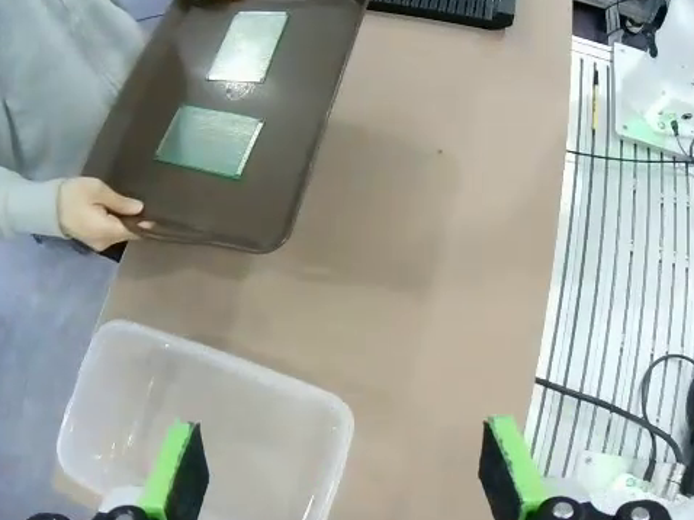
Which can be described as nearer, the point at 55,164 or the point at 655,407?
the point at 55,164

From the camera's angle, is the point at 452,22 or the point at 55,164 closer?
the point at 55,164

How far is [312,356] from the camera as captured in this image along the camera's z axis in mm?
657

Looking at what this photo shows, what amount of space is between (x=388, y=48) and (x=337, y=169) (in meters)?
0.243

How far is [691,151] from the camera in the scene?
0.844m

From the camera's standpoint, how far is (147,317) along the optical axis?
68.9cm

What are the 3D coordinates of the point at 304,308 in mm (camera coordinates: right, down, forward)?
(-56, 63, 678)

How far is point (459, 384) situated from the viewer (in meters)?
0.632

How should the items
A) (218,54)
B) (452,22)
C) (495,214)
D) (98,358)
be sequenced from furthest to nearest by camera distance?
(452,22) → (495,214) → (218,54) → (98,358)

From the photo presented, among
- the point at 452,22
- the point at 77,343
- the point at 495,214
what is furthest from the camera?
the point at 77,343

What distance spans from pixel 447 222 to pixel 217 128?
1.079 feet

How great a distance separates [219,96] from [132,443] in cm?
46.3

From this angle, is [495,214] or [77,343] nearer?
[495,214]

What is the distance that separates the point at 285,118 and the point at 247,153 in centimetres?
5.8

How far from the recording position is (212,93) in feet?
1.994

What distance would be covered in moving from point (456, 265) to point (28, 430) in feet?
5.216

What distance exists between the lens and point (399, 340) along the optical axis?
65.6 centimetres

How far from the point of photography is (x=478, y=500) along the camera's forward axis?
582 millimetres

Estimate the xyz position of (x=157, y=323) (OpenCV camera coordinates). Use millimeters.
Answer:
(-260, 86, 685)

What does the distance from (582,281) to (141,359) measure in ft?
2.252

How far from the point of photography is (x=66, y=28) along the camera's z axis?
0.545 meters

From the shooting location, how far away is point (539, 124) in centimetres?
75.2

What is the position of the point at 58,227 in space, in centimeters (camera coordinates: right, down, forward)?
(-32.6, -3.8, 53.1)
